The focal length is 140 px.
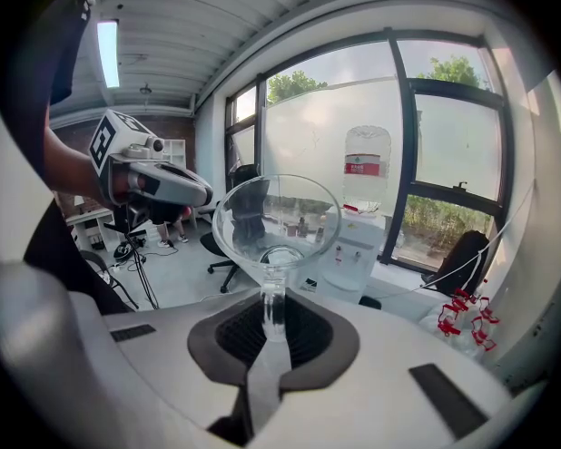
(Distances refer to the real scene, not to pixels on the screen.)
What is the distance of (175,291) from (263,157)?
1.98 meters

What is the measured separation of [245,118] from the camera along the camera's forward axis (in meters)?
1.84

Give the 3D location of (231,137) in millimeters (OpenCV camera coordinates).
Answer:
(-938, -1672, 2272)

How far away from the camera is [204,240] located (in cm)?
122.8

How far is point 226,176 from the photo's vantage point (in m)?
2.50

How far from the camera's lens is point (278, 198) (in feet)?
0.38

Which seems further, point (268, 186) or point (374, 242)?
point (374, 242)

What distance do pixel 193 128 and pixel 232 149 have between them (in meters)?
1.53

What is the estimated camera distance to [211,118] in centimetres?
202.3

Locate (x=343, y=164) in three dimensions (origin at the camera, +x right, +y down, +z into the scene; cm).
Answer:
(61.8, -58.4, 119.9)

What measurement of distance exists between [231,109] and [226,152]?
89.4cm

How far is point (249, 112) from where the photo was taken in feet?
6.01

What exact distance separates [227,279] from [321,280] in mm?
891

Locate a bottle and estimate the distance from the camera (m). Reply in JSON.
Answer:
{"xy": [366, 166], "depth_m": 0.572}

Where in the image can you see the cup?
(277,216)

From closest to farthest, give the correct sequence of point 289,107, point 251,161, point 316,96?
point 316,96, point 289,107, point 251,161

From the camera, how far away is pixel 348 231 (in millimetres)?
679

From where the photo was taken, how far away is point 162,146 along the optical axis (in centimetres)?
14.7

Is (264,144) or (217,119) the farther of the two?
(217,119)
